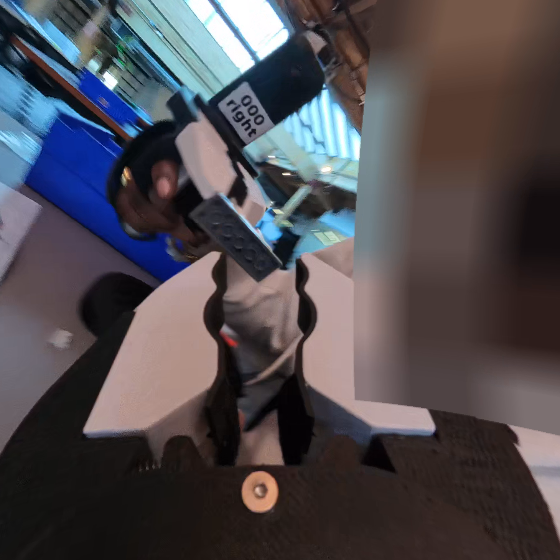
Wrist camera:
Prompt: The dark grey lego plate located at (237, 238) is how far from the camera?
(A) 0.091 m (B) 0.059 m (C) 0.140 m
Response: (C) 0.140 m

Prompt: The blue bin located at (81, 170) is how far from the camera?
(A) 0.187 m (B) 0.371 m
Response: (B) 0.371 m

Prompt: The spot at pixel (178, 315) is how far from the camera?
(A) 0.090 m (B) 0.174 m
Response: (A) 0.090 m

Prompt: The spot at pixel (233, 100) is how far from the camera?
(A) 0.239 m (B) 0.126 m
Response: (A) 0.239 m

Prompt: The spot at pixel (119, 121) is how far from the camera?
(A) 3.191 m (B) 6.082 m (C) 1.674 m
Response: (C) 1.674 m

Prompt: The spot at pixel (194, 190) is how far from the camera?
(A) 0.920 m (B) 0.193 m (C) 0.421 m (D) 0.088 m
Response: (B) 0.193 m

